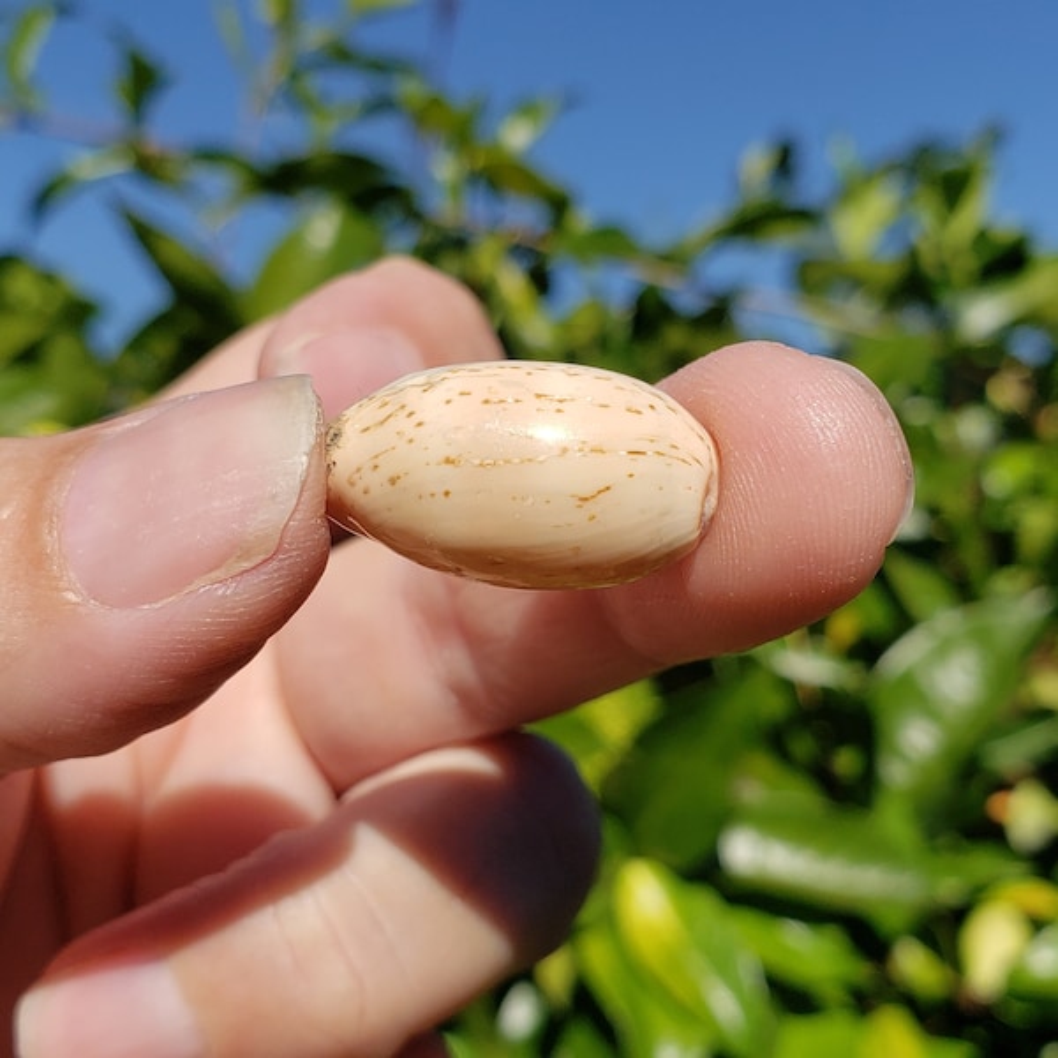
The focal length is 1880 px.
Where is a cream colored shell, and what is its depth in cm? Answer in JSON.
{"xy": [524, 473], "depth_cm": 12.6}
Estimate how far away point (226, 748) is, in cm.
17.8
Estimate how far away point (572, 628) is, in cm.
15.0
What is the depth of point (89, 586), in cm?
12.4
